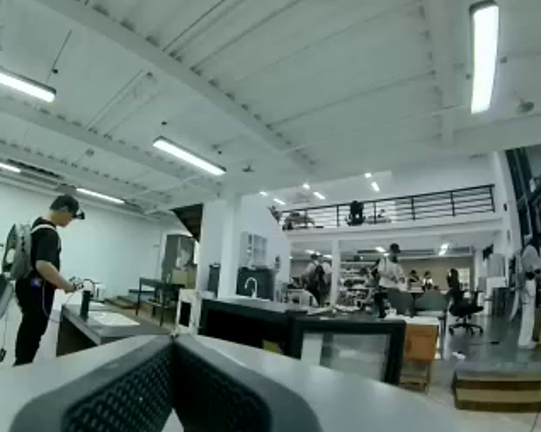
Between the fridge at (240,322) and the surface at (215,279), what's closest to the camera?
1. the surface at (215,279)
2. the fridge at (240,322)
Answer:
2
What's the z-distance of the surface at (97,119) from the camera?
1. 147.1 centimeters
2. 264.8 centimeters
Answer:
2
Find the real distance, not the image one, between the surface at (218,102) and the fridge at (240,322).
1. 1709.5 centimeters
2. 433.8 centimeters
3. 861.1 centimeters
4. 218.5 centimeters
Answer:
4
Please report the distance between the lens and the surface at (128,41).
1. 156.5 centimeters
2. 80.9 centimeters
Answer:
1
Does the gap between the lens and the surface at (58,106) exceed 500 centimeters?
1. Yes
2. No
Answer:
2
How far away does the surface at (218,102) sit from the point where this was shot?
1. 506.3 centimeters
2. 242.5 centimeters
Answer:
2
